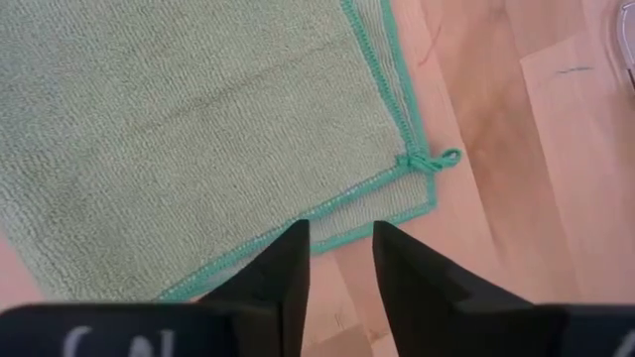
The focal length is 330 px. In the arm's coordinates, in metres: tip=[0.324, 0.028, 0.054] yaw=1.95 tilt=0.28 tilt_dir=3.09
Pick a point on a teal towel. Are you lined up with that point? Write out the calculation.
Teal towel: pixel (210, 120)
Where the gripper would land: (323, 198)
Error right in the image ≈ -0.057 m
Error up in the image ≈ 0.040 m
Image right, in the arm's axes = (cos(yaw), sin(yaw)) = (cos(1.95), sin(1.95)) = (-0.370, 0.929)
Image up, in the arm's axes = (-sin(yaw), cos(yaw)) = (-0.929, -0.370)
Move = error right * image right + error up * image up = -0.057 * (-0.370, 0.929) + 0.040 * (-0.929, -0.370) = (-0.016, -0.068) m
New position = tip + move = (0.324, 0.028) + (-0.016, -0.068) = (0.308, -0.040) m
Length of the move = sqrt((-0.016)^2 + (-0.068)^2) = 0.070 m
Lined up (within 0.02 m)? 0.070 >= 0.02, so no
